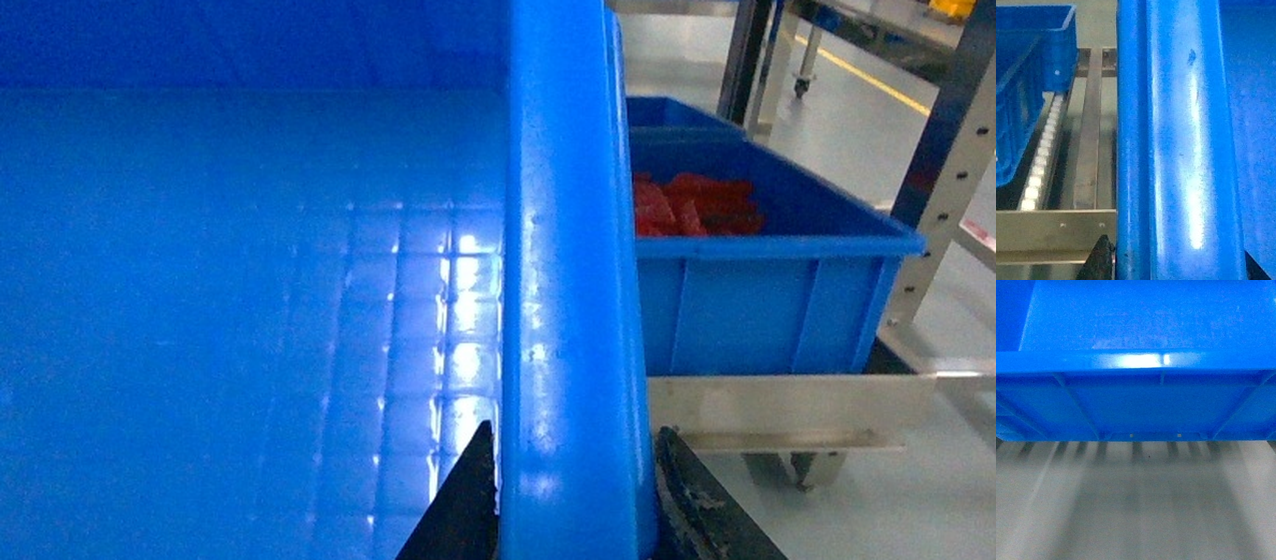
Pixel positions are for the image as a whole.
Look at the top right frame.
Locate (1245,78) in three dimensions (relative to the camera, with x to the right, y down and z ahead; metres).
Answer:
(0.067, -0.038, 0.270)

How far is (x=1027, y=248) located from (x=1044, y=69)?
51.7cm

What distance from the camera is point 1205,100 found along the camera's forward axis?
8.4 centimetres

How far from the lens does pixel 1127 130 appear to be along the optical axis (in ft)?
0.300

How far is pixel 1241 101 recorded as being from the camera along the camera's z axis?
0.267 metres

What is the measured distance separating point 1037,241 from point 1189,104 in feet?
2.061

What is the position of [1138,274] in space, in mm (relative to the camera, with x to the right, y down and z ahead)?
(0, 25, 81)

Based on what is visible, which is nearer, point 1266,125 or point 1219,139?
point 1219,139

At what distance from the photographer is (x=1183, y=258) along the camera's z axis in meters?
0.072

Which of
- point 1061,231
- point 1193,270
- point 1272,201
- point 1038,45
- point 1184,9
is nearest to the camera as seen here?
point 1193,270

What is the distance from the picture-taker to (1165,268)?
7.2 cm

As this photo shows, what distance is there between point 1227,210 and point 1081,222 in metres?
0.557

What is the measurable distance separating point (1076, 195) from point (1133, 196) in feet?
1.956

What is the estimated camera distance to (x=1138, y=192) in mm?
85

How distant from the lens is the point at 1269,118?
0.862 ft

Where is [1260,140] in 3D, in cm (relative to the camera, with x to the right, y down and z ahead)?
(7.4, 0.0, 25.9)

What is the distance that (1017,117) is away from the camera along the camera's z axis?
79.4cm

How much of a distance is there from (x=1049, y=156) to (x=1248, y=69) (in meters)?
0.632

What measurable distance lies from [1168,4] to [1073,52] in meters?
1.134

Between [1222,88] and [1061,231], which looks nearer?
[1222,88]

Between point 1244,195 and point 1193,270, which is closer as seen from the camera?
point 1193,270

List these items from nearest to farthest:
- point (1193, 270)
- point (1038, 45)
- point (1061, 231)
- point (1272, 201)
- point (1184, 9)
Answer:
1. point (1193, 270)
2. point (1184, 9)
3. point (1272, 201)
4. point (1061, 231)
5. point (1038, 45)

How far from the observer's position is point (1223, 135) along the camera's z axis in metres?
0.082
